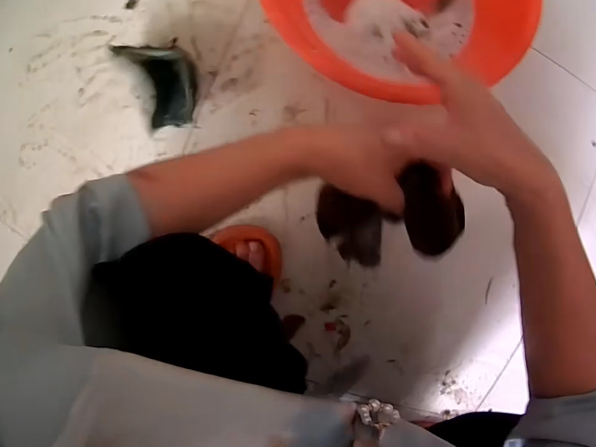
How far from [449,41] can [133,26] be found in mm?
448

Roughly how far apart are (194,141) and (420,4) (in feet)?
1.22

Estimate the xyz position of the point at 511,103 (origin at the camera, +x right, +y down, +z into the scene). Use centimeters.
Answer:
(32.2, -17.1, 49.6)

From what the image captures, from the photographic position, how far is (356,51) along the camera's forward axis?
457 mm

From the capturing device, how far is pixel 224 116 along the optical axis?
491 mm

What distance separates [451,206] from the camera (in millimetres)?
318

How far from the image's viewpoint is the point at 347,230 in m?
0.38

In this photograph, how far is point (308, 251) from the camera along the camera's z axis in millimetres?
523

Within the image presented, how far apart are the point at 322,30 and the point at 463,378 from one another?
1.877ft

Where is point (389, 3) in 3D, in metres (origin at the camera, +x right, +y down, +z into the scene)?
(0.118, -0.280, 0.429)

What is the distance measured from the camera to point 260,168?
0.27 m

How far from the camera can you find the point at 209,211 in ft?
0.86

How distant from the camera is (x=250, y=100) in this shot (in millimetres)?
485

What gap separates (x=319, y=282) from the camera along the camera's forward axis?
0.53 meters

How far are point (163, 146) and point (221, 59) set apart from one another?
0.14 m

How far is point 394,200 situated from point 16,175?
0.60m

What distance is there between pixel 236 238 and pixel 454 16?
1.391 feet

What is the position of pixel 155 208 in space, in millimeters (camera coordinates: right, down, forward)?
(-93, -8, 242)
